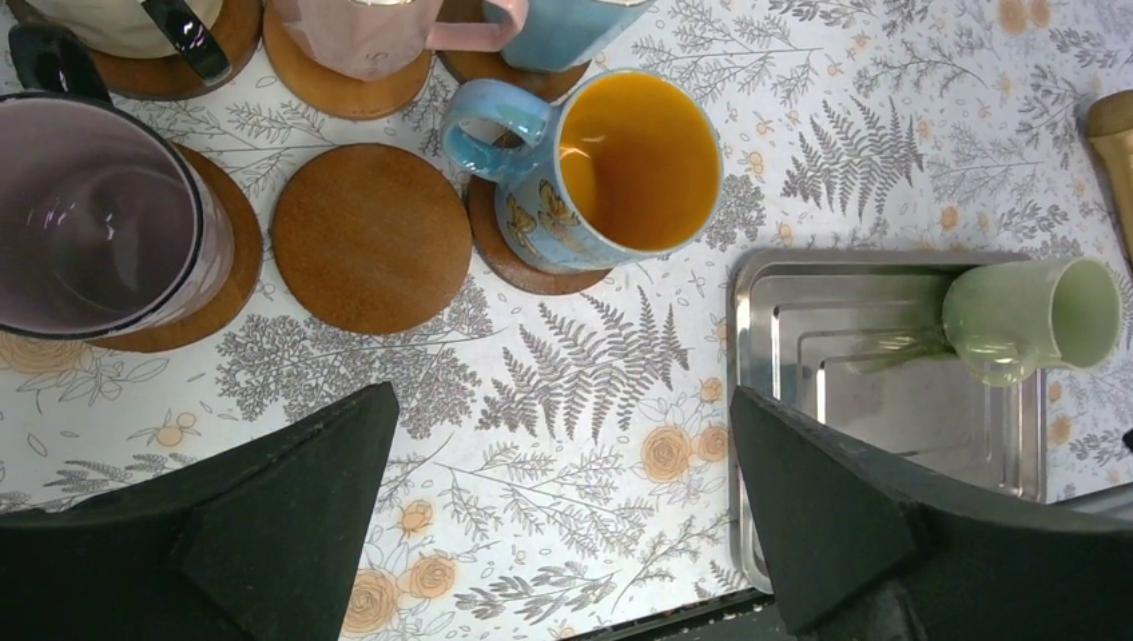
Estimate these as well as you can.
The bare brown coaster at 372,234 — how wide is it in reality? Approx. 0.107 m.
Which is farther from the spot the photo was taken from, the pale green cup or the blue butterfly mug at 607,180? The pale green cup.
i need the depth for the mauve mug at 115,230 Approx. 0.281 m.
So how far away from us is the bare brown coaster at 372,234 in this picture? Approx. 0.325 m.
